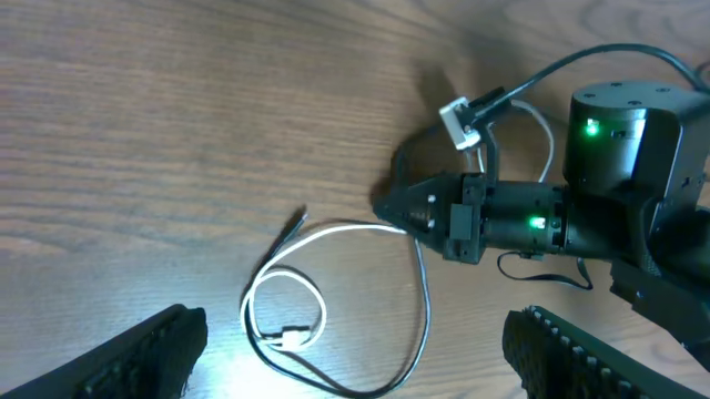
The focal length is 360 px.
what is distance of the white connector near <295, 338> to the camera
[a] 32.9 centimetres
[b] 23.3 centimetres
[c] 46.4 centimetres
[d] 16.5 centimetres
[a] 32.9 centimetres
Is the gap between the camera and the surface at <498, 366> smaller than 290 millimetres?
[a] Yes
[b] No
[b] No
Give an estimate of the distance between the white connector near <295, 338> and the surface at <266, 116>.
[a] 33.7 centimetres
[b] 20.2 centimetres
[b] 20.2 centimetres
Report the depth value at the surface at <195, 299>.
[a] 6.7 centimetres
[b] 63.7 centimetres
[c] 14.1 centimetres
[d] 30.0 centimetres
[d] 30.0 centimetres
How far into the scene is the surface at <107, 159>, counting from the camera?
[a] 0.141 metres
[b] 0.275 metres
[b] 0.275 metres
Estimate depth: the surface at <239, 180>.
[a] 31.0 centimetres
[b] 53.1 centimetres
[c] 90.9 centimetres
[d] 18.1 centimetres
[a] 31.0 centimetres
